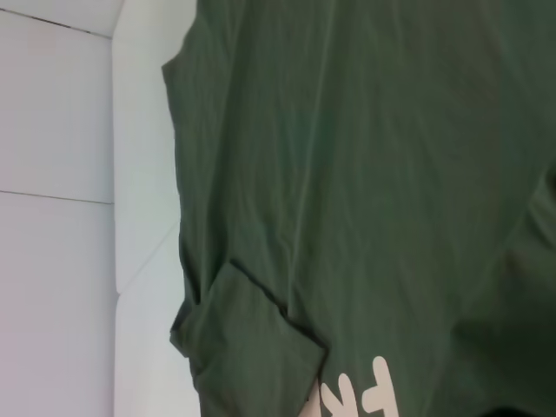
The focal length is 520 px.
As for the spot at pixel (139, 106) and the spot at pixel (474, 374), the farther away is the spot at pixel (139, 106).
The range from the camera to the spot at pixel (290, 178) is 41.0 centimetres.
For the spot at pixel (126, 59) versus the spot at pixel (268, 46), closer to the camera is the spot at pixel (268, 46).
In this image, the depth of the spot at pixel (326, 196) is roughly 36.3 centimetres.
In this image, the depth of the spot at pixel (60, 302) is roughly 90.8 centimetres.
